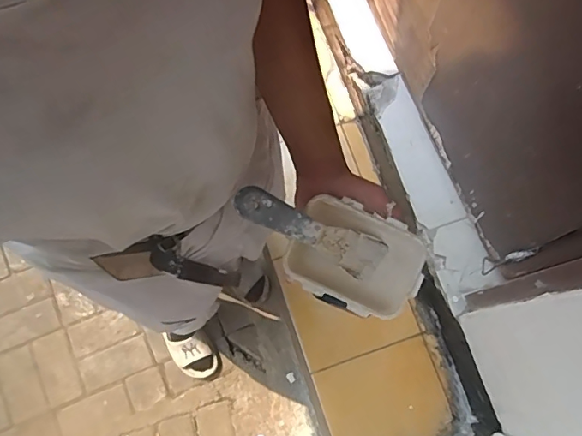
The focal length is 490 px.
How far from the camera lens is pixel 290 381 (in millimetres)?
1415

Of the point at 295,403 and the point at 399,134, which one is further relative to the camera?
the point at 295,403

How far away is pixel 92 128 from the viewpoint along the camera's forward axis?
0.889 feet

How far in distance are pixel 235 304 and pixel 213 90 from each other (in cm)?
116.8

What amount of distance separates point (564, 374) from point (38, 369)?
1358mm

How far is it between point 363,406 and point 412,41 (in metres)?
0.839

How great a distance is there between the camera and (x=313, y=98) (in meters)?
0.522

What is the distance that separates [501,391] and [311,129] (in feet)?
2.427

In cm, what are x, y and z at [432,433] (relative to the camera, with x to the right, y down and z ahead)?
(33.5, 51.0, 112.6)

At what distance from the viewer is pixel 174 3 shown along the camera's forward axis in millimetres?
264

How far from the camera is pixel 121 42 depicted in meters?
0.253

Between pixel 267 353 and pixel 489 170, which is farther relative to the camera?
pixel 267 353

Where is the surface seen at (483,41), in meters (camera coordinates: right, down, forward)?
(0.319, -0.291, 0.797)

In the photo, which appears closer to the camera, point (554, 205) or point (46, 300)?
point (554, 205)

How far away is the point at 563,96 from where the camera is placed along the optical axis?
66.5cm

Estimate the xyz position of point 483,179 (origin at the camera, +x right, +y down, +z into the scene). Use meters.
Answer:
(0.386, -0.077, 0.958)

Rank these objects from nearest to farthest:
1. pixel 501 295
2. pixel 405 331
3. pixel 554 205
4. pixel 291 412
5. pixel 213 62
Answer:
pixel 213 62 < pixel 554 205 < pixel 501 295 < pixel 405 331 < pixel 291 412

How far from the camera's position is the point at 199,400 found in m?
1.385

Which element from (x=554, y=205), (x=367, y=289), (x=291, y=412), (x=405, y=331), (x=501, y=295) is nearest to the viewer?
(x=367, y=289)

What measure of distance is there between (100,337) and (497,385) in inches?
41.65

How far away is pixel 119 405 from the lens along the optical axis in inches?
54.57

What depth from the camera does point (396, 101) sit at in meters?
1.168

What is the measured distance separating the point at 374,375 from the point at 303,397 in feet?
1.045
